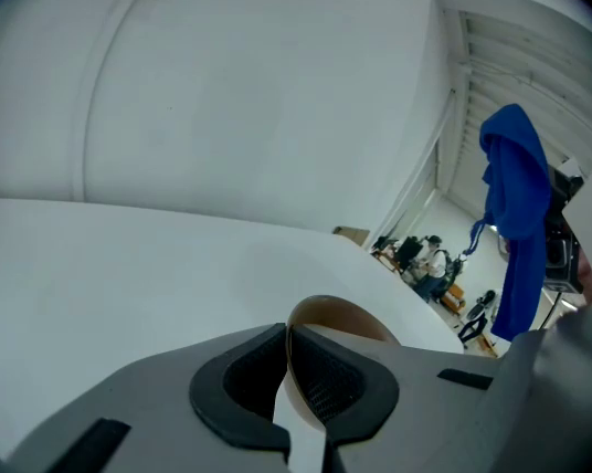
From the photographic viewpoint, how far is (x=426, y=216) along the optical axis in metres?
4.072

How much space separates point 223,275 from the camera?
248 millimetres

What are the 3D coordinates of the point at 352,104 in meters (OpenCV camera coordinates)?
(0.217, -0.490, 0.520)

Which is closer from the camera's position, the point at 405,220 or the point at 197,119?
the point at 197,119

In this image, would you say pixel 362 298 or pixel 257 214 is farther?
pixel 257 214

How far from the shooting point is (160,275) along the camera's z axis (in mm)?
187

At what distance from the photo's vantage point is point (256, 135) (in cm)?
40.3

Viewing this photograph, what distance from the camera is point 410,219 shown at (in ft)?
11.937

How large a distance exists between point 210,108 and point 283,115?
0.654 ft

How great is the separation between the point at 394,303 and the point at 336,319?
0.422m

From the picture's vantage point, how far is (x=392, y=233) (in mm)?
3125

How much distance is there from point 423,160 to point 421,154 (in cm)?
7.5

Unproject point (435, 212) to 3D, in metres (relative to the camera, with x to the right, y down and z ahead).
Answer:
(3.919, -0.690, 3.966)

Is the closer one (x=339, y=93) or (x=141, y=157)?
(x=141, y=157)

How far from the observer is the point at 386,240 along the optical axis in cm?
291.5

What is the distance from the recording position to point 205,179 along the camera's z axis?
388mm

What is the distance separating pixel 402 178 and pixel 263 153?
1.323 meters

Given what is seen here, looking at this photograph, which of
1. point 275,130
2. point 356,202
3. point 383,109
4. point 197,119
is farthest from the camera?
point 356,202

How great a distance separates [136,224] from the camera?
0.751 feet

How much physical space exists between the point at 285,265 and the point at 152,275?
0.801ft

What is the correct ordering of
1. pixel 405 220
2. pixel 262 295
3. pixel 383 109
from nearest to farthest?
1. pixel 262 295
2. pixel 383 109
3. pixel 405 220

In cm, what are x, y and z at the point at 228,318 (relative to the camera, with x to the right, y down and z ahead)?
(-8.8, 10.8, 19.4)

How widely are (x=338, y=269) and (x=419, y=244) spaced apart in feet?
11.592
